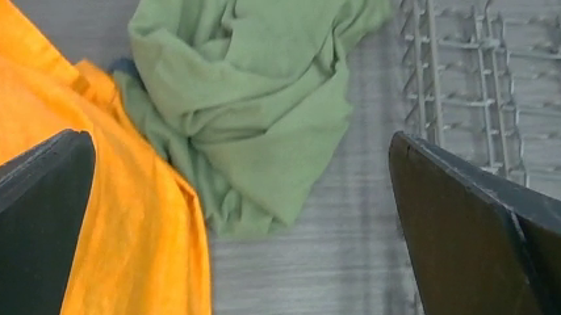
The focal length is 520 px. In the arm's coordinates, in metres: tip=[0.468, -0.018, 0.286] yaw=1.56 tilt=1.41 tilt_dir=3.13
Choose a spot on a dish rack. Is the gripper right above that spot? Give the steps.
Dish rack: pixel (549, 95)
Where the gripper would land: (241, 292)
Offset right in the image ≈ 0.274 m
Offset up in the image ≈ 0.162 m
Image right, in the arm's axes = (cos(yaw), sin(yaw)) = (cos(1.56), sin(1.56)) = (0.011, 1.000)
Image up, in the arm's axes = (-sin(yaw), cos(yaw)) = (-1.000, 0.011)
Move = offset right * image right + offset up * image up = 0.274 * (0.011, 1.000) + 0.162 * (-1.000, 0.011) = (-0.159, 0.276) m
Goal = tip + move = (0.468, -0.018) + (-0.159, 0.276) = (0.309, 0.258) m
Distance to move = sqrt((-0.159)^2 + 0.276^2) = 0.319 m
Lined up (within 0.02 m)? 0.319 >= 0.02, so no
